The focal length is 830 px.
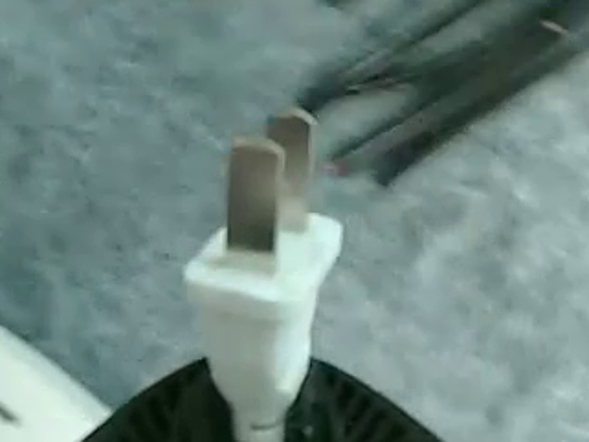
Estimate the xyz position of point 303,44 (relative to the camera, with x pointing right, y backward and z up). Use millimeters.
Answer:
(2, -185, 40)

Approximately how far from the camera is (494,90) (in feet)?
0.615

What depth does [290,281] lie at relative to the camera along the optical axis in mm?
89

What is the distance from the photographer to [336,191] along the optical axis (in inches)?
7.19

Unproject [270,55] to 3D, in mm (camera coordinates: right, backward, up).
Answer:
(-5, -184, 37)

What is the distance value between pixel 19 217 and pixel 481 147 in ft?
0.335

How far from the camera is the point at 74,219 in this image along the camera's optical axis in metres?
0.176

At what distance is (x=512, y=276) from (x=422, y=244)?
22mm

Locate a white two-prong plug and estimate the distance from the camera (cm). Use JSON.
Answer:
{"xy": [263, 277], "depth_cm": 8.9}

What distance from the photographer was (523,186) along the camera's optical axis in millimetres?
187

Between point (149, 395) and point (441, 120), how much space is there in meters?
0.103

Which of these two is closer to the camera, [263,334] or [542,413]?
[263,334]

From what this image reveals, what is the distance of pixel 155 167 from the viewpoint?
179mm

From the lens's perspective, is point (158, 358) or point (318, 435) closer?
point (318, 435)

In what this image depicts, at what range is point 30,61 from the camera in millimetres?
178

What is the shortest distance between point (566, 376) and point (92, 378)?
0.103 meters

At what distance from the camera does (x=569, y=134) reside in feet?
0.624
